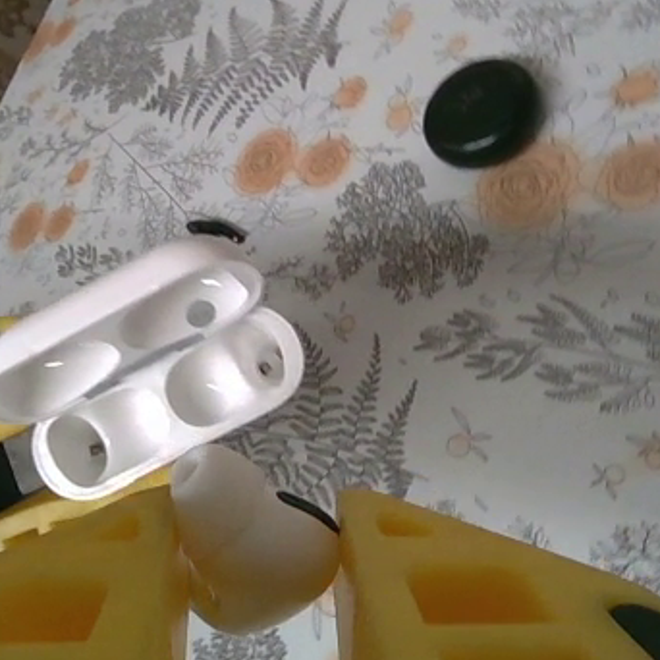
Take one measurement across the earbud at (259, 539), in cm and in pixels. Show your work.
Physical span ≈ 1.9 cm
Opposite edges: (244, 456), (275, 623)
Span in pixels = √((275 - 244)² + (623 - 456)²) = 170 px
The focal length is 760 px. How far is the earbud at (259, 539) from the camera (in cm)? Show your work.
Depth = focal length × physical span / span in pixels = 760 × 1.9 / 170 = 8.5 cm
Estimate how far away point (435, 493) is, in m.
0.263
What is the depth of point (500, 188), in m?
0.301
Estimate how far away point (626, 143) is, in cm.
27.5
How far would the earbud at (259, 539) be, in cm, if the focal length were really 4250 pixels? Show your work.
Depth = focal length × physical span / span in pixels = 4250 × 1.9 / 170 = 47.5 cm
